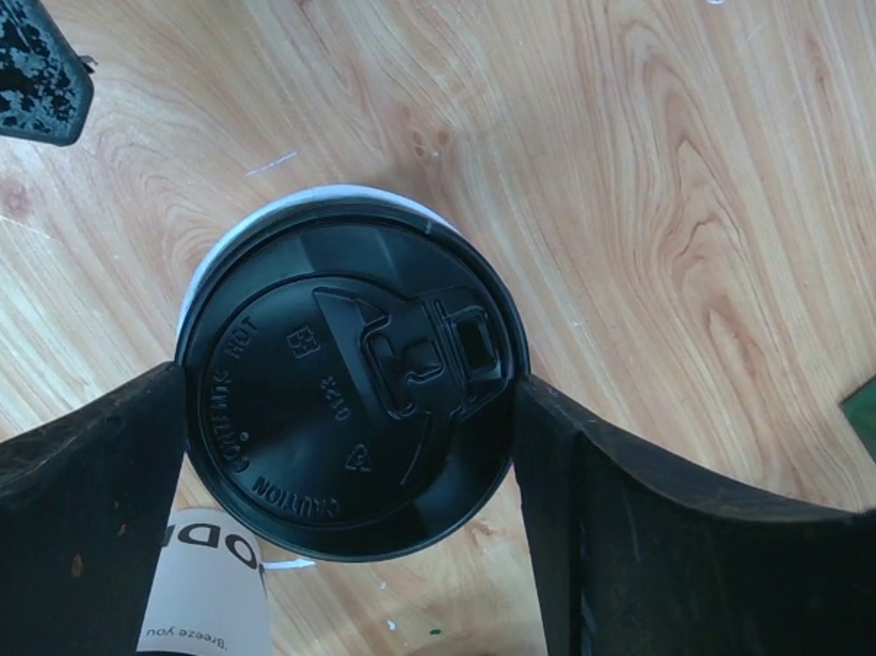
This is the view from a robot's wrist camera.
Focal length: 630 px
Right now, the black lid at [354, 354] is 12 mm from the gripper tips.
